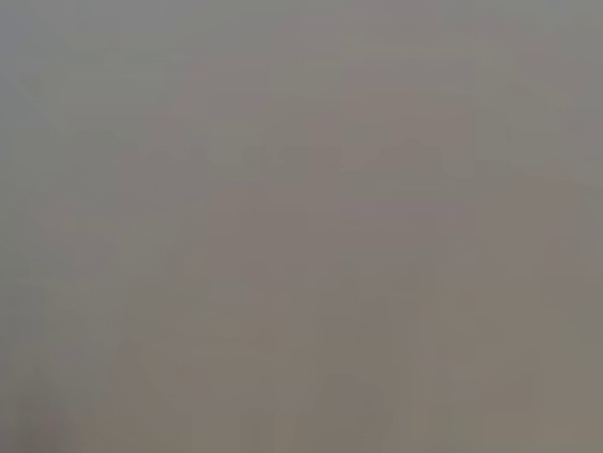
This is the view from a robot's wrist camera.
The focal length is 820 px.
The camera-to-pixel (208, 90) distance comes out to 33.4 cm.
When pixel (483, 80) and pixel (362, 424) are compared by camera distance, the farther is pixel (362, 424).
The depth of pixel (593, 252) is 34.0 cm.
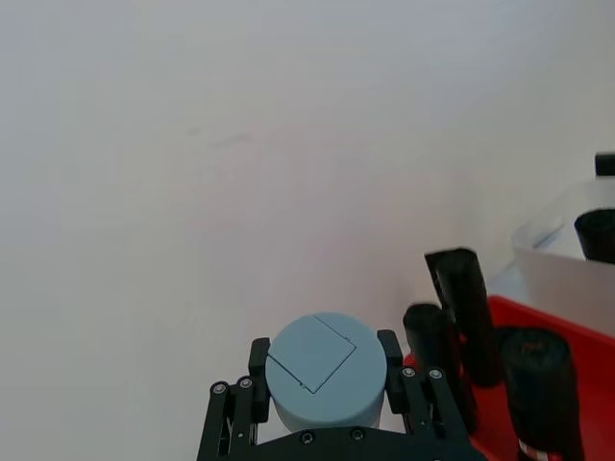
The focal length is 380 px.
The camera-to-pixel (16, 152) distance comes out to 29.7 cm.
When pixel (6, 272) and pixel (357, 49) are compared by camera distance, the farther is pixel (357, 49).
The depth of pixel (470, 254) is 38.8 cm.
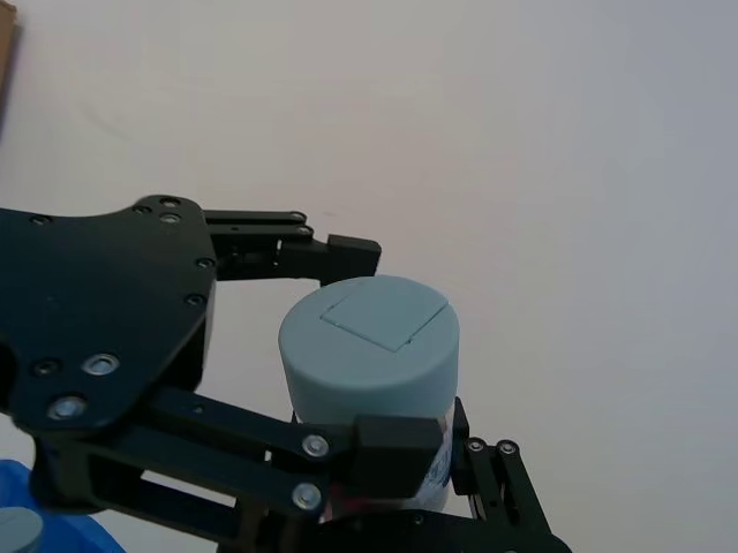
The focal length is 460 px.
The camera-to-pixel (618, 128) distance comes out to 33.8 cm.
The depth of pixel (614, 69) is 33.8 cm.
